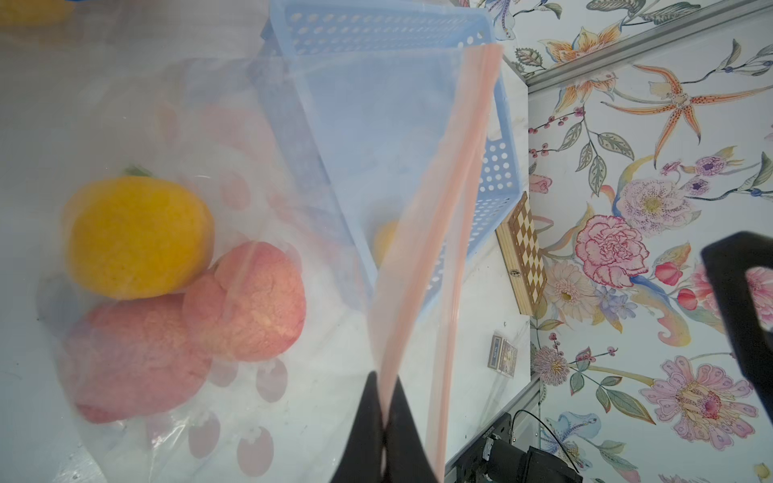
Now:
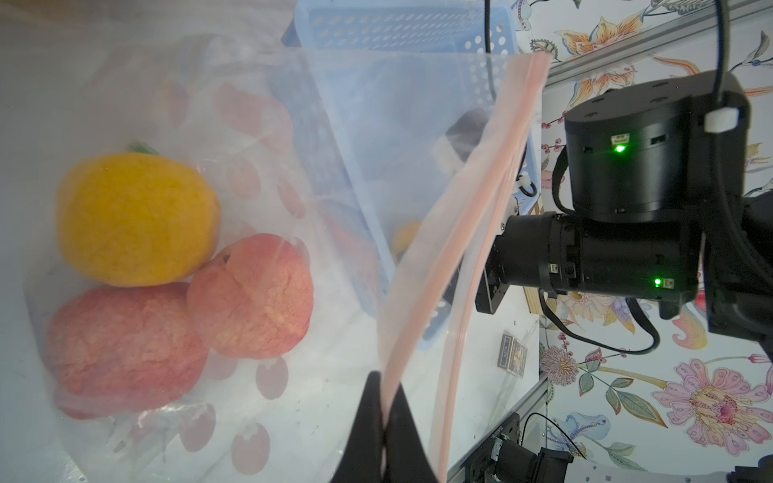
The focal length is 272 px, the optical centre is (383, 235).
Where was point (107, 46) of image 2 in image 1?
[100, 67]
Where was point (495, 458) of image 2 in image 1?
[487, 457]
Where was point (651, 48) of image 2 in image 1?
[631, 56]
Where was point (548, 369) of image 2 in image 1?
[540, 369]
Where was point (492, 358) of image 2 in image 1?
[483, 358]
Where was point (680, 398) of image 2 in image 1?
[667, 395]
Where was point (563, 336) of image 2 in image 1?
[554, 336]
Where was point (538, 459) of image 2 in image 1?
[527, 457]
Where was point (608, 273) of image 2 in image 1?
moved
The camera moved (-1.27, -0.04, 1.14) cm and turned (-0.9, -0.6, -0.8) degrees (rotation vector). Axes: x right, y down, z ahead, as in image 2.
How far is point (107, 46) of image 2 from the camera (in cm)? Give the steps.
In image 1: (100, 67)
Lens distortion: small, but non-square pixels can throw off triangulation
Depth ≈ 15.7 cm
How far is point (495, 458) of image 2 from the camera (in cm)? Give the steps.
In image 1: (487, 457)
Lens distortion: small, but non-square pixels can throw off triangulation
Depth ≈ 47.3 cm
